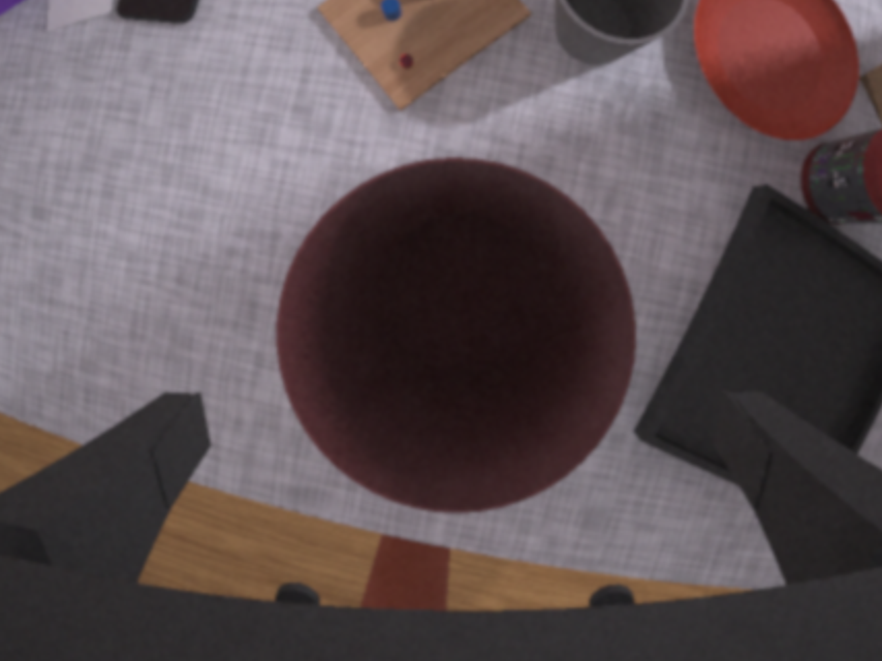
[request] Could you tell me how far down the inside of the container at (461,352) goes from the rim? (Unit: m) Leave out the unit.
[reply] 0.220
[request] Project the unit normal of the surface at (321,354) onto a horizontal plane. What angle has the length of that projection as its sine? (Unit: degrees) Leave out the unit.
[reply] 88
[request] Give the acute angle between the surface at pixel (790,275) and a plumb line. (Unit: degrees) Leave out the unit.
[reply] 90
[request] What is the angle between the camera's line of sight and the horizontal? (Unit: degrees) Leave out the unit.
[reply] 81
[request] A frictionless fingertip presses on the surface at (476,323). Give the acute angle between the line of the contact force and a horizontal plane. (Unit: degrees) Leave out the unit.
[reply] 90
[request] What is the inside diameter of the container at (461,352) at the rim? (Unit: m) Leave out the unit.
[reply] 0.133
